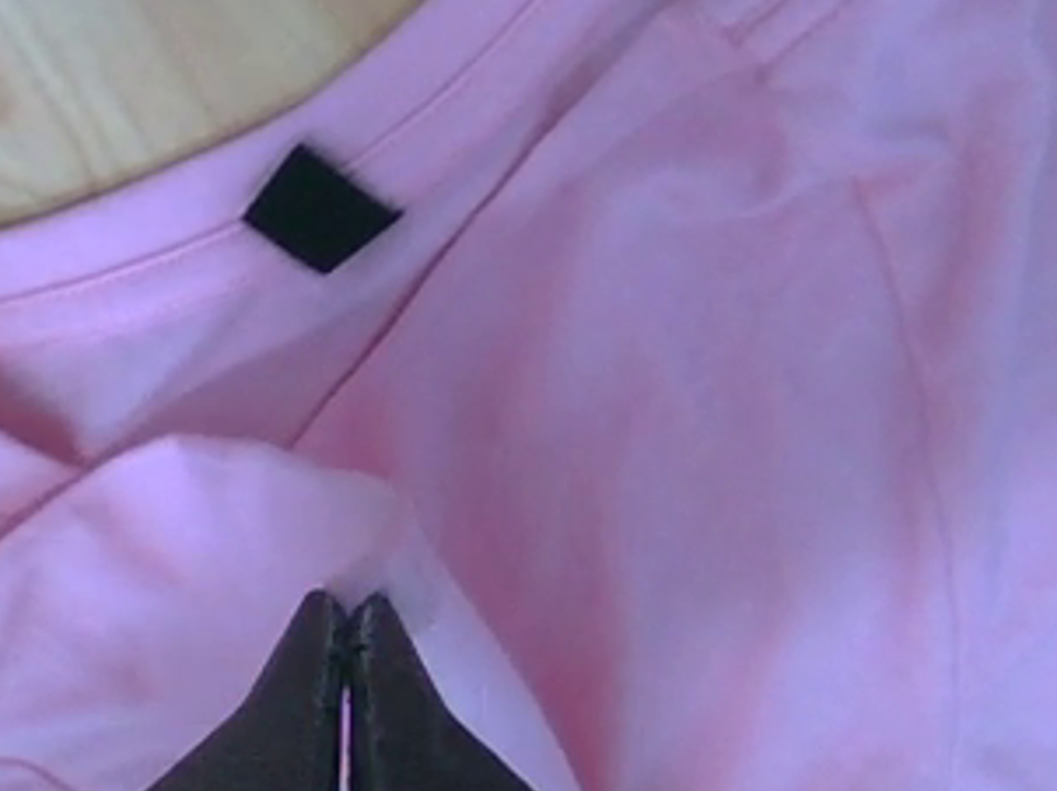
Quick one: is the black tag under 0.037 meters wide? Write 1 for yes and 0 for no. 1
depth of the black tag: 0.218 meters.
